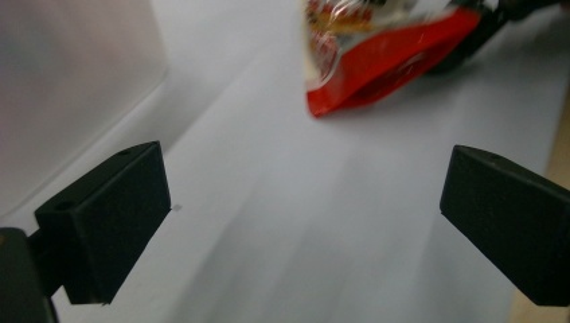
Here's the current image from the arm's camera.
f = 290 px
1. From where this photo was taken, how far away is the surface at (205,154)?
6.1 inches
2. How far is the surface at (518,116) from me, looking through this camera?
6.6 inches
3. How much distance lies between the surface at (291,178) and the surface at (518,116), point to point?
5.5 inches
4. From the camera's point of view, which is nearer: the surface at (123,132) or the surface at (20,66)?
the surface at (20,66)
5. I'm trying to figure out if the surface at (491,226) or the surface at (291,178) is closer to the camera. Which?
the surface at (491,226)
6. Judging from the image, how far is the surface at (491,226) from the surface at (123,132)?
6.7 inches
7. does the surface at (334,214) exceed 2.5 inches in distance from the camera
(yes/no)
yes
